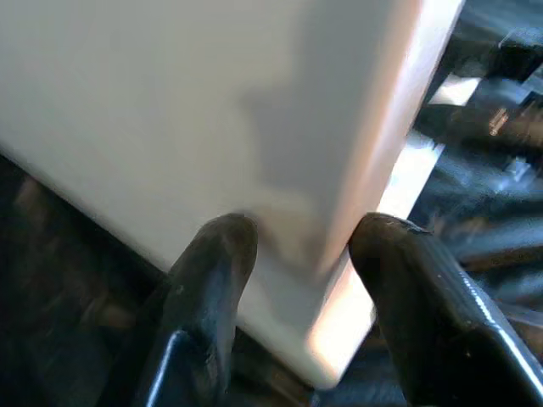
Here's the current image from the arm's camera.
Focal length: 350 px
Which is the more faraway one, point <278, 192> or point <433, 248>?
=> point <278, 192>
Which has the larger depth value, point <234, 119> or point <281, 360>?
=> point <281, 360>
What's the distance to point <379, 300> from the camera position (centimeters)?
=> 8.0
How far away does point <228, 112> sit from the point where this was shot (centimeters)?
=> 8.4
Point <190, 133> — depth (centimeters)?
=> 9.5
